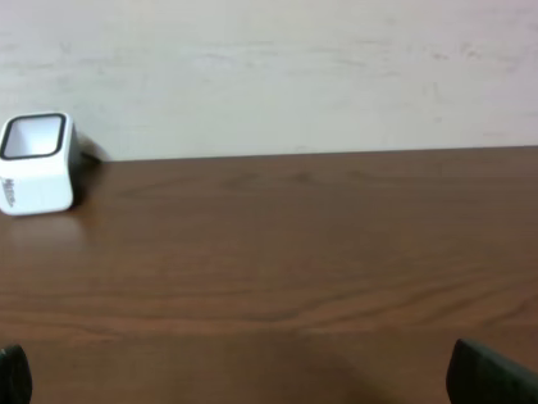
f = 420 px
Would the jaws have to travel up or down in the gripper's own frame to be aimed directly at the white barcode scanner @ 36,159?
down
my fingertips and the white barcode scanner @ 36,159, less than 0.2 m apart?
no
